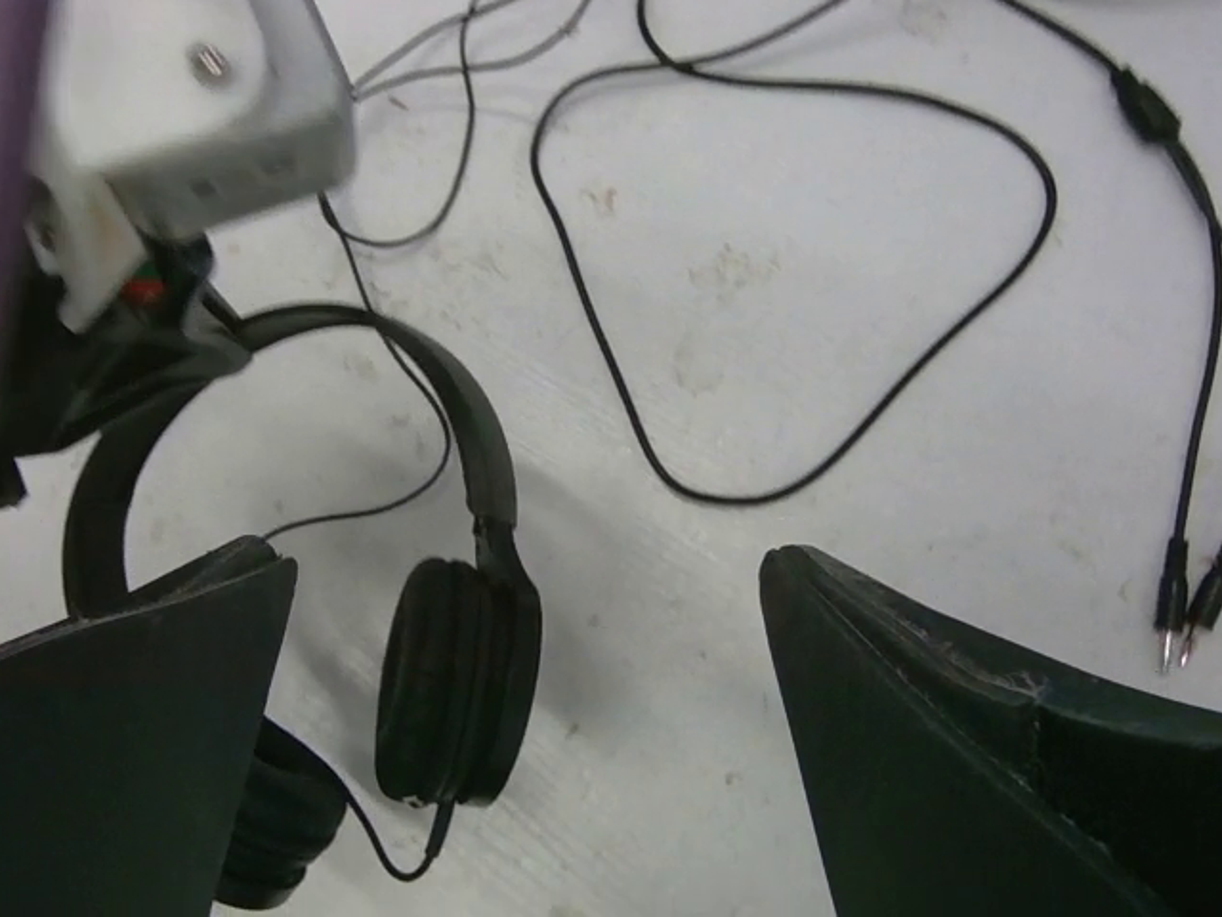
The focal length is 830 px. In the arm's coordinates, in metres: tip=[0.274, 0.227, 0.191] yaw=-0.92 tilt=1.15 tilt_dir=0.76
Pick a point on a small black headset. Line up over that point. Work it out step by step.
Small black headset: pixel (468, 621)
Spot straight below the gripper: (641, 625)
Error right in the picture ≈ -0.036 m
Error up in the picture ≈ -0.005 m
Picture right, in the arm's axes = (cos(yaw), sin(yaw)) = (cos(-0.92), sin(-0.92)) = (0.606, -0.796)
Picture up, in the arm's axes = (-sin(yaw), cos(yaw)) = (0.796, 0.606)
Move = error right × picture right + error up × picture up = -0.036 × (0.606, -0.796) + (-0.005) × (0.796, 0.606) = (-0.026, 0.026) m
New position = tip + move = (0.274, 0.227) + (-0.026, 0.026) = (0.248, 0.253) m
Distance to move = √((-0.026)² + 0.026²) = 0.037 m
Lined up before moving (within 0.02 m)? 0.037 ≥ 0.02, so no
